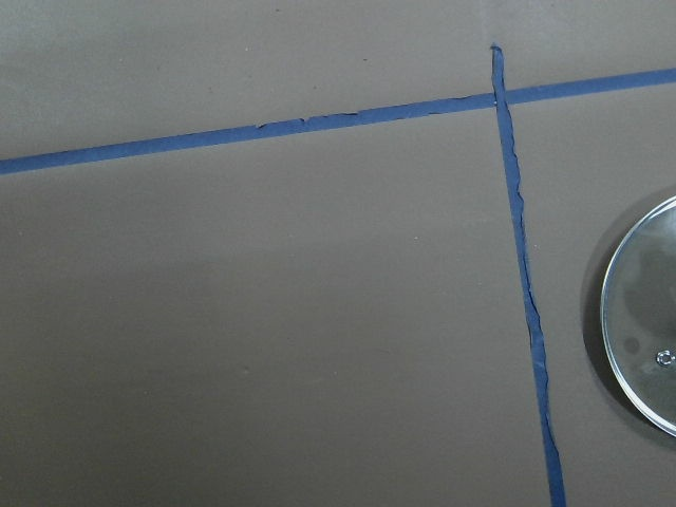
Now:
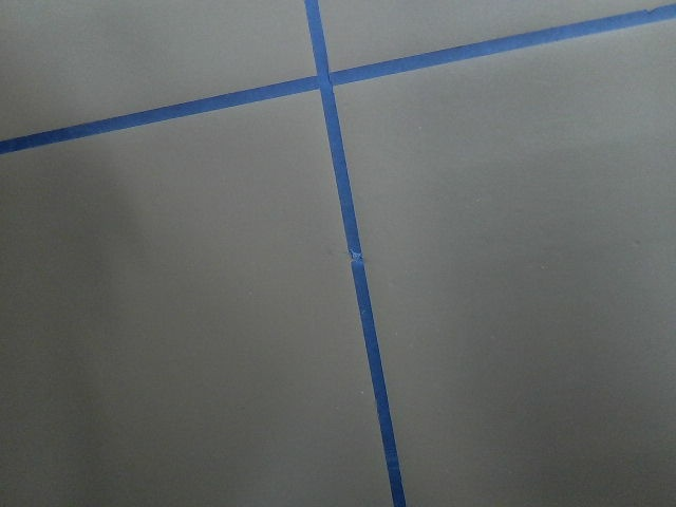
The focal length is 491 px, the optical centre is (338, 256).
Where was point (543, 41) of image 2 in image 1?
[150, 151]
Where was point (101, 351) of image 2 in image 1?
out of view
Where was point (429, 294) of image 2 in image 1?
[21, 418]
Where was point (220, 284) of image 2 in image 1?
out of view
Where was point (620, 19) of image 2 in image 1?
[229, 133]
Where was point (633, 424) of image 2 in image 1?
out of view
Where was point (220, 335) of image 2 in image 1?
out of view
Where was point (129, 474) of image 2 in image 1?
out of view
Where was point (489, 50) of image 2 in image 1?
[95, 156]
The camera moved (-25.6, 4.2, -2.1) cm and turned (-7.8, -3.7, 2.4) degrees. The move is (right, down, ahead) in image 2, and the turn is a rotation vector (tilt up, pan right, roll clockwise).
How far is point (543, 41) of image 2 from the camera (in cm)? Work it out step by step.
In image 1: (150, 151)
Lens distortion: small
With the camera's turn undone = (150, 151) rotated by (7.8, 3.7, -2.4) degrees = (174, 89)
Parallax in x = 174 - 543 = -369 px
Pixels from centre = 174 - 338 = -164 px
Depth = (focal length * move right - pixels from centre * move ahead) / parallax = (491 * (-25.6) - (-164) * (-2.1)) / (-369) = (-12569.6 - 344.4) / (-369) = -12914 / (-369) = 35.0 cm
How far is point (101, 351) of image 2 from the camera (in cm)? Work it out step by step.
In image 1: out of view, so can't triangulate
Estimated depth ~ 39.9 cm
